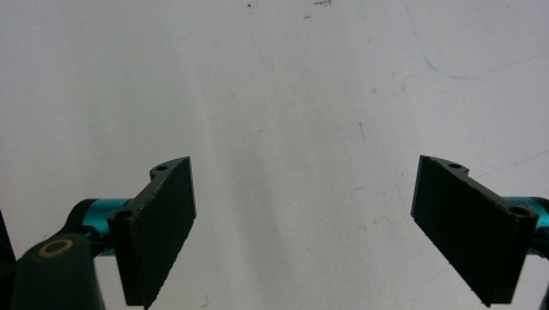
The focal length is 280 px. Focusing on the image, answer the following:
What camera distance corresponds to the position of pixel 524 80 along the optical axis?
21.8 cm

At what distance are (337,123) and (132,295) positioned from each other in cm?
16.5

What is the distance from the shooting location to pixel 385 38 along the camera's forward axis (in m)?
0.21

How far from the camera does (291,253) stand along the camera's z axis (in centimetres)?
19.2

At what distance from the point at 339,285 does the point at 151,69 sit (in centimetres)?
19.4

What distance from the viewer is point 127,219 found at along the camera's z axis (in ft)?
0.20

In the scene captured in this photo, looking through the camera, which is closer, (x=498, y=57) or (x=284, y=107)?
(x=284, y=107)

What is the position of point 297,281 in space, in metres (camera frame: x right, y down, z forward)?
(0.016, 0.086, 0.191)

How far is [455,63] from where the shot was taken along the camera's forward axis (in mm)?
213

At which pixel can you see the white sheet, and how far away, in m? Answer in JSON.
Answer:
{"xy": [278, 95], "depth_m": 0.196}

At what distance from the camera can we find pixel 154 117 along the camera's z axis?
186mm

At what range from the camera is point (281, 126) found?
0.20 m

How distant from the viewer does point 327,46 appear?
202mm

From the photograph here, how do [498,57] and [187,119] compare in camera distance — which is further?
[498,57]

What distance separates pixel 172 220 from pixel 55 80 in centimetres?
16.1

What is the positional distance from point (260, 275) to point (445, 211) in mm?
135

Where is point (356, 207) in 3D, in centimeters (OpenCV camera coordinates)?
(5.8, 3.7, 19.9)
